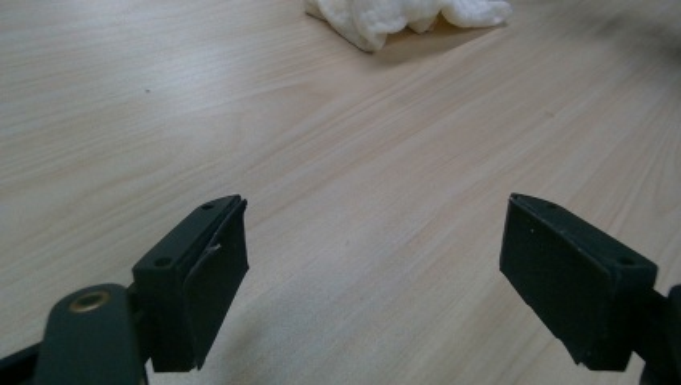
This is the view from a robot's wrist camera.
Operator: Let me check the distance from the point at (553,183) to the point at (241,222). (in inches)
Robot: 7.0
Operator: Pick the farther one: the point at (477,36) or the point at (228,169).
Robot: point at (477,36)
Operator: Could you estimate how far the point at (615,124) is from the camera, in inches?
Robot: 9.3
Operator: Give me the range from the camera to the point at (448,87). (in inches)
Robot: 9.2
